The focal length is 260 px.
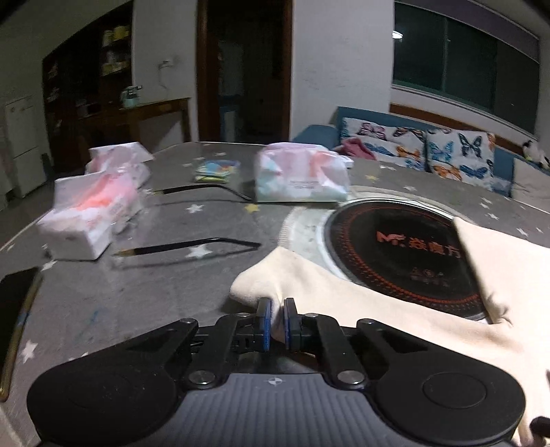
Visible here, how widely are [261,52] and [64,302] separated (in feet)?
12.56

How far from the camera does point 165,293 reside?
192mm

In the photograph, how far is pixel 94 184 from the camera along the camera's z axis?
229 mm

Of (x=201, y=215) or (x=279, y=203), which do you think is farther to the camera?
(x=279, y=203)

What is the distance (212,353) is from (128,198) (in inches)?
10.58

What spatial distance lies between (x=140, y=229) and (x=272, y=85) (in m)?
3.54

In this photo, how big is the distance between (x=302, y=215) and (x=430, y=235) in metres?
0.17

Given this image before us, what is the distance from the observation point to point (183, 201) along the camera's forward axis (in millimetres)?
331

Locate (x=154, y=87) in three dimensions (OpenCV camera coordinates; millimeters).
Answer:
(-1179, -1492, 1936)

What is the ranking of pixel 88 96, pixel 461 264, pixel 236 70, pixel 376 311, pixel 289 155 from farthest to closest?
1. pixel 236 70
2. pixel 88 96
3. pixel 289 155
4. pixel 461 264
5. pixel 376 311

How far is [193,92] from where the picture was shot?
75.67 inches

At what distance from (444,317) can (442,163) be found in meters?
1.77

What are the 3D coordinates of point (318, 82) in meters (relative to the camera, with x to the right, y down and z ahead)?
(0.323, -1.221, 1.657)

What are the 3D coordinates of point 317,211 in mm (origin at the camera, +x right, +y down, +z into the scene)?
(52, -38, 320)

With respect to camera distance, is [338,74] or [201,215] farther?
[338,74]

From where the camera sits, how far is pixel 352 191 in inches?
14.97

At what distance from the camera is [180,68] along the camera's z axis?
1.80m

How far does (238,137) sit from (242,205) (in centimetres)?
338.6

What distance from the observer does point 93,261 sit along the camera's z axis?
0.22 meters

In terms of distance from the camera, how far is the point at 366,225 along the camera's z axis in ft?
0.98

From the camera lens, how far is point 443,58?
5.422ft

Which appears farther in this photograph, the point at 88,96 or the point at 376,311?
the point at 88,96

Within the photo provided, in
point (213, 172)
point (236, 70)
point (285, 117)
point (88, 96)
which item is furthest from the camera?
point (236, 70)
